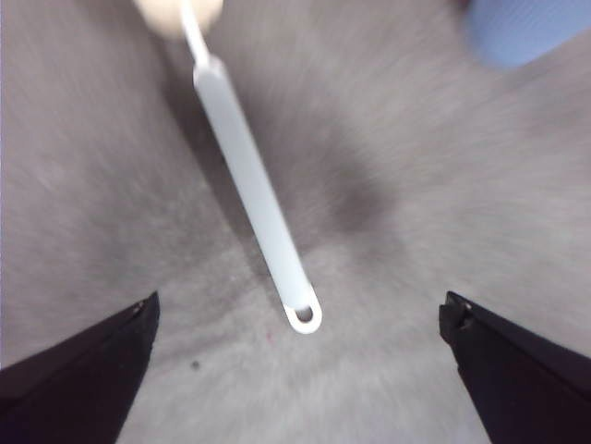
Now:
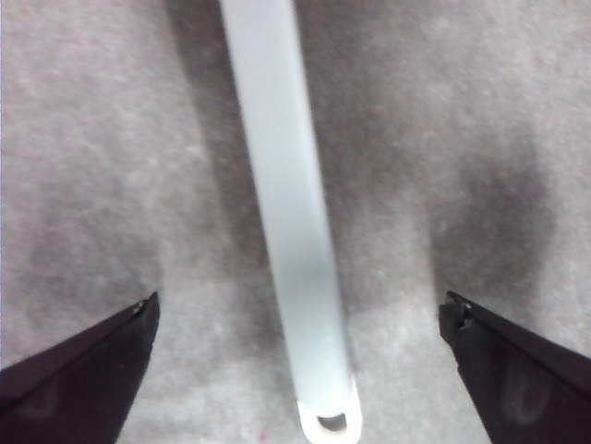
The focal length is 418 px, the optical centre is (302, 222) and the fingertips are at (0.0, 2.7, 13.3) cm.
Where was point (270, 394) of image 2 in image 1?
[268, 309]
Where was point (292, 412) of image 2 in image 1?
[282, 317]
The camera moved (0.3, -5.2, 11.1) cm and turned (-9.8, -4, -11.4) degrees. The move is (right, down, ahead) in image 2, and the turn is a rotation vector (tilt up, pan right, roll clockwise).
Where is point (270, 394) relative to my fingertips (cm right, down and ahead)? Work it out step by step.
In image 1: (268, 309)
Lens distortion: small
With the camera's turn undone = (268, 309) rotated by (9.8, 4, 11.4) degrees = (288, 231)
Parallax in y = 231 − 394 = -163 px
Pixels from centre = 231 − 222 = 9 px
Depth = (focal length × move down − pixels from centre × move ahead) / parallax = (418 × (-5.2) − 9 × 11.1) / (-163) = (-2173.6 − 99.9) / (-163) = -2273.5 / (-163) = 13.9 cm
Right of the camera = (x − centre x) × depth / focal length = (270 − 302) × 13.9 / 418 = -1.1 cm
Down from the camera = (y − centre y) × depth / focal length = (394 − 222) × 13.9 / 418 = 5.7 cm
From the fingertips = (right, down, depth) − fingertips = (-1.1, 5.7, 13.9) − (0.0, 2.7, 13.3) = (-1.1, 3.0, 0.6) cm
Between the fingers? no
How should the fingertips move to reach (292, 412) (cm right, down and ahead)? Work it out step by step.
In image 1: (282, 317)
Lens distortion: small
With the camera's turn undone = (282, 317) rotated by (9.8, 4, 11.4) degrees = (300, 241)
Parallax in y = 241 − 412 = -171 px
Pixels from centre = 241 − 222 = 19 px
Depth = (focal length × move down − pixels from centre × move ahead) / parallax = (418 × (-5.2) − 19 × 11.1) / (-171) = (-2173.6 − 210.9) / (-171) = -2384.5 / (-171) = 13.9 cm
Right of the camera = (x − centre x) × depth / focal length = (292 − 302) × 13.9 / 418 = -0.3 cm
Down from the camera = (y − centre y) × depth / focal length = (412 − 222) × 13.9 / 418 = 6.3 cm
From the fingertips = (right, down, depth) − fingertips = (-0.3, 6.3, 13.9) − (0.0, 2.7, 13.3) = (-0.3, 3.6, 0.6) cm
Between the fingers? no
